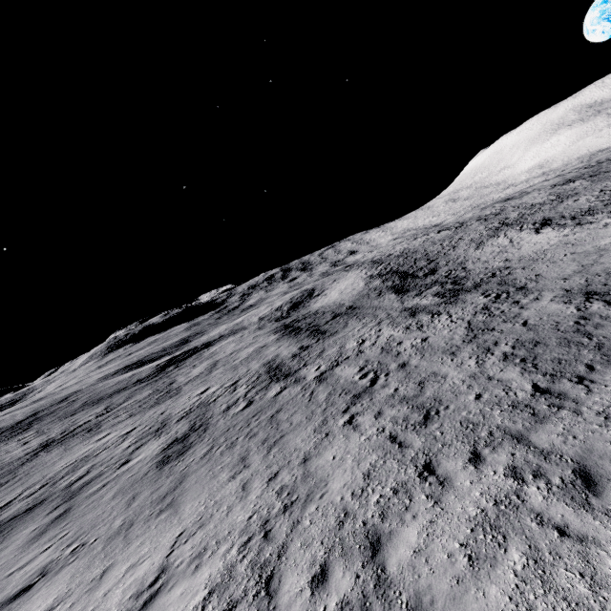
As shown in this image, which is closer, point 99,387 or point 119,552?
point 119,552

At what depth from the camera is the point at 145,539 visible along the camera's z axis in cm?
914

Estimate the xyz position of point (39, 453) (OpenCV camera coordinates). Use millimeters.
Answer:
(-21989, 12278, 25266)

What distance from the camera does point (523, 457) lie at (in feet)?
21.1

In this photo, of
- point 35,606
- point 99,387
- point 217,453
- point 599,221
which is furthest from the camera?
point 99,387

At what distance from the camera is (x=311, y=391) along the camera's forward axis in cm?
1579

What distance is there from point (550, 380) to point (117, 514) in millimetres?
15379

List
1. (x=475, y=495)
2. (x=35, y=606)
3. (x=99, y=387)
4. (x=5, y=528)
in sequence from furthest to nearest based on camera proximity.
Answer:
(x=99, y=387), (x=5, y=528), (x=35, y=606), (x=475, y=495)

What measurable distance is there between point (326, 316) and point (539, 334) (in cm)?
2493

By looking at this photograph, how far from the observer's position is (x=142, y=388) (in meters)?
35.9

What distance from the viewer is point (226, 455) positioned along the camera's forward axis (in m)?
12.5

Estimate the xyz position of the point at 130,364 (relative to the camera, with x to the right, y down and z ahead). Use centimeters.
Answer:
(-4473, 1499, 7800)

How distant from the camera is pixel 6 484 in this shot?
2098 cm

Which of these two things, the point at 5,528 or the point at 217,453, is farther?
the point at 5,528

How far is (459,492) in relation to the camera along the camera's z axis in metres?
6.21

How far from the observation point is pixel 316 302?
171 ft

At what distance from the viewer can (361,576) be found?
530 centimetres

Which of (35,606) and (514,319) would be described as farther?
(514,319)

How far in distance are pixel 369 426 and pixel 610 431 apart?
5.91m

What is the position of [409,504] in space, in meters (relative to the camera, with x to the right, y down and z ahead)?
(2.17, 4.18, 6.41)

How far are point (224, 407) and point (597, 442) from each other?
17.2 meters

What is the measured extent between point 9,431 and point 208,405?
3604 cm

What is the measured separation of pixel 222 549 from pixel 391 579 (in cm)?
435
